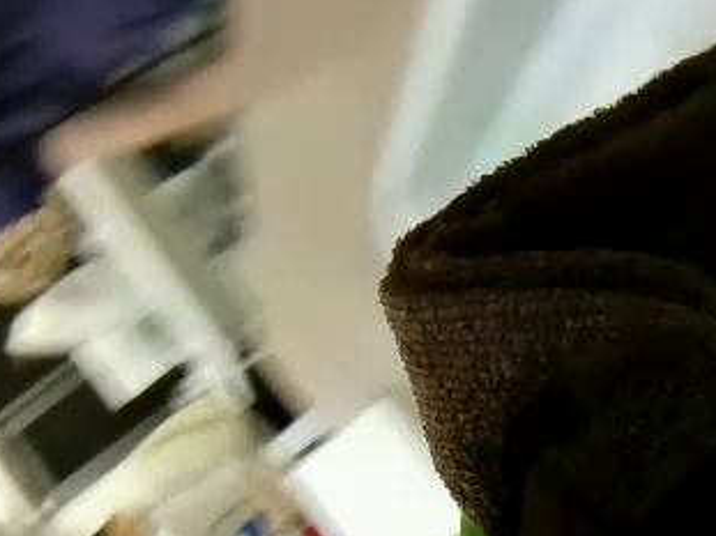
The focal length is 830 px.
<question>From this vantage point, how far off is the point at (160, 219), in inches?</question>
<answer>Its depth is about 76.4 inches.</answer>
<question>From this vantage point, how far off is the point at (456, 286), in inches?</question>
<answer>Its depth is about 4.6 inches.</answer>
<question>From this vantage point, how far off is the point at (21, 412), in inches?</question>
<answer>Its depth is about 229.0 inches.</answer>
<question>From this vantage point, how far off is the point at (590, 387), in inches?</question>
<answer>Its depth is about 4.5 inches.</answer>
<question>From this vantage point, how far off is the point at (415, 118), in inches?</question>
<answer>Its depth is about 9.2 inches.</answer>
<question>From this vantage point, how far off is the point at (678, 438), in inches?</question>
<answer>Its depth is about 4.5 inches.</answer>
